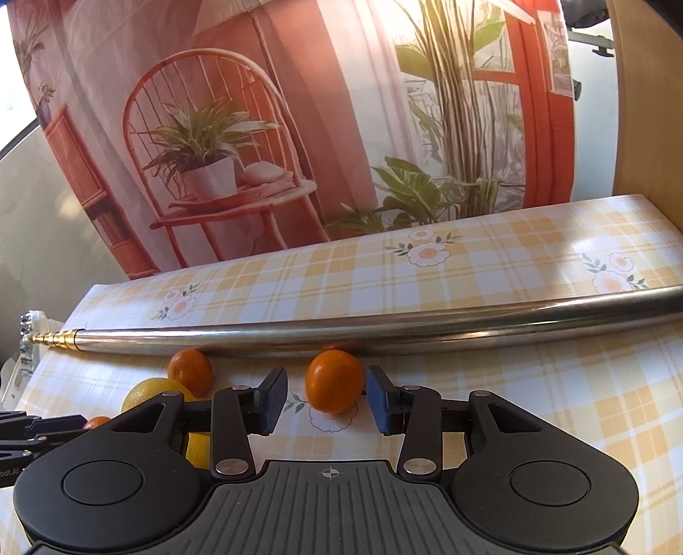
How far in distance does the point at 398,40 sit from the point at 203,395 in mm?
528

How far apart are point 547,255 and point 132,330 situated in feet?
1.30

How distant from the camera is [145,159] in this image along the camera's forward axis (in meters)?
0.60

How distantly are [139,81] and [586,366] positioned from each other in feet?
2.61

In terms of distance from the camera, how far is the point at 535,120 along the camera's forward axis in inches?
14.86

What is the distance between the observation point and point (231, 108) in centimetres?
49.4

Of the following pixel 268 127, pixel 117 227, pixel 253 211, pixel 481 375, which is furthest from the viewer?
pixel 117 227

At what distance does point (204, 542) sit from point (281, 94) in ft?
1.92

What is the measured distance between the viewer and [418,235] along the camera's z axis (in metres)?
0.31

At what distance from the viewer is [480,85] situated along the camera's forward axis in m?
0.37

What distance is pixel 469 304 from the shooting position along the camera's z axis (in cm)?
22.0

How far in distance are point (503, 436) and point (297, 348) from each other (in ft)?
0.54

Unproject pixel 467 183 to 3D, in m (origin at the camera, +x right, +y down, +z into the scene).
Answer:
(0.246, -0.202, 0.499)

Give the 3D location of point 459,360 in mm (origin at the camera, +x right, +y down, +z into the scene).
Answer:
(85, 39, 189)

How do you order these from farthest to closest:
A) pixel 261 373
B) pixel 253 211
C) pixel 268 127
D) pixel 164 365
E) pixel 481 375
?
pixel 253 211 > pixel 268 127 > pixel 164 365 > pixel 261 373 > pixel 481 375

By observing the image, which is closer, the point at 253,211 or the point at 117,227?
the point at 253,211

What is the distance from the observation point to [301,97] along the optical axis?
0.47 metres

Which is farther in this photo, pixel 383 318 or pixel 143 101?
pixel 143 101

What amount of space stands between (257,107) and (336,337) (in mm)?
483

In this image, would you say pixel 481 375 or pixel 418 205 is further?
pixel 418 205

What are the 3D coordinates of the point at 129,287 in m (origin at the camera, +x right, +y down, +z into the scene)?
(-0.309, -0.018, 0.432)

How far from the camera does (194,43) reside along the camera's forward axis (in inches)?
15.67

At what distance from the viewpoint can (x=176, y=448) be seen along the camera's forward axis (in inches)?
2.57
